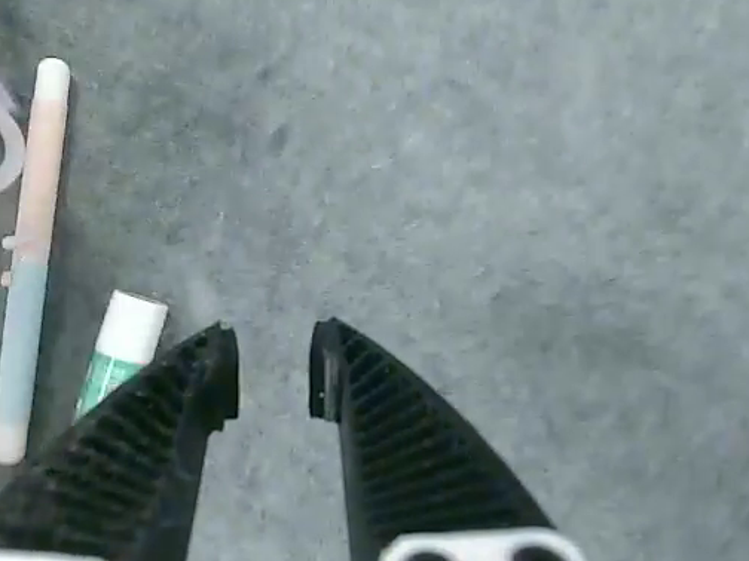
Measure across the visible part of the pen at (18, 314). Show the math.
Real size ≈ 14.1 cm
Opposite edges: (0, 461), (51, 58)
Apparent size = √((51 - 0)² + (461 - 58)²) = 406 px
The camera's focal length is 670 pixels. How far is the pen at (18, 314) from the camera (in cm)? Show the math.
Distance from the camera = focal length × real size / apparent size = 670 × 14.1 / 406 = 23.3 cm
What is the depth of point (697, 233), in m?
0.26
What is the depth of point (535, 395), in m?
0.25
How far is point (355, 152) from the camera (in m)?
0.25
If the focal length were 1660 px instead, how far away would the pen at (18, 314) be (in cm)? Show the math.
Distance from the camera = focal length × real size / apparent size = 1660 × 14.1 / 406 = 57.7 cm
